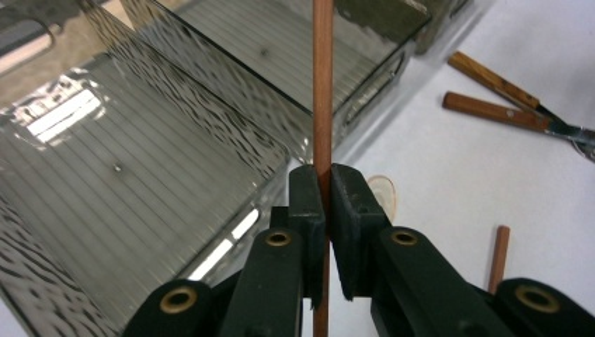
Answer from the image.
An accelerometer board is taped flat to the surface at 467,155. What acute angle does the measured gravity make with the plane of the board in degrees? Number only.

90

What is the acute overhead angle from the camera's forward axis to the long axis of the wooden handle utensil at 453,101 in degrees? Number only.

78

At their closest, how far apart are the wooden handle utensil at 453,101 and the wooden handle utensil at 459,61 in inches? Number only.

0.4

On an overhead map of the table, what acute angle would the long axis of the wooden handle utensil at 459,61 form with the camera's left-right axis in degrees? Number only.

45

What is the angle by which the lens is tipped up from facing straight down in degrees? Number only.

27

